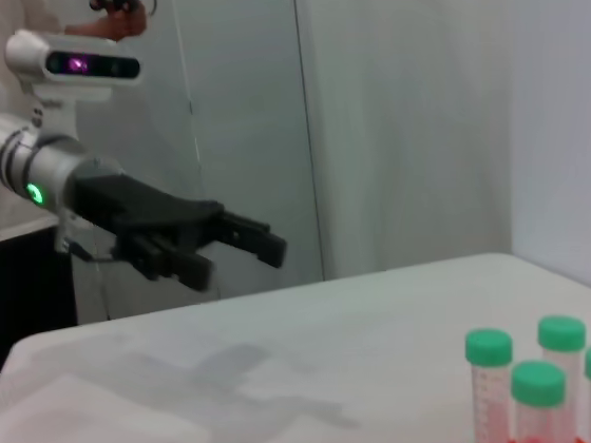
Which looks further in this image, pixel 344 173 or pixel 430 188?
pixel 344 173

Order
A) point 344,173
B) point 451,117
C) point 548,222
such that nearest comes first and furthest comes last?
1. point 548,222
2. point 451,117
3. point 344,173

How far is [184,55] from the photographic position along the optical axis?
6.948 feet

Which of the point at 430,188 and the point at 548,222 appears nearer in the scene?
the point at 548,222

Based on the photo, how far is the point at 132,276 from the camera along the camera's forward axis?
2.18m

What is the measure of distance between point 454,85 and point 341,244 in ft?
2.86

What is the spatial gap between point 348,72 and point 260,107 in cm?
49.5

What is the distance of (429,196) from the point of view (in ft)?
4.62

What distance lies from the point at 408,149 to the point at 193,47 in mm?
972

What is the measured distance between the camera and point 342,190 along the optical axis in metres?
1.94

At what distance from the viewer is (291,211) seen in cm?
223.6

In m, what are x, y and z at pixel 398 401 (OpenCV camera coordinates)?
(0.083, 0.145, 0.516)

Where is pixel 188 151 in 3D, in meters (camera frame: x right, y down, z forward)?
(-0.364, -0.239, 2.171)

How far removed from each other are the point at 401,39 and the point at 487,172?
1.348 feet

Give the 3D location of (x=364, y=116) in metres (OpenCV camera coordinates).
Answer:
(0.182, -0.277, 1.684)

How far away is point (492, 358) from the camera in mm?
347

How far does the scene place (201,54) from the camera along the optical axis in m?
2.12

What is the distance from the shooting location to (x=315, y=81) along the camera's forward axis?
2.05 meters

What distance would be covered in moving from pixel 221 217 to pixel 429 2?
952mm

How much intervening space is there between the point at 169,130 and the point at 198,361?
1.63 m

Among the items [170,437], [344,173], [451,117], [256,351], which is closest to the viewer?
[170,437]

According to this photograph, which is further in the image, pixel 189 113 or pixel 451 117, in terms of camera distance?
pixel 189 113

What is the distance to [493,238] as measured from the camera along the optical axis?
1.20 meters
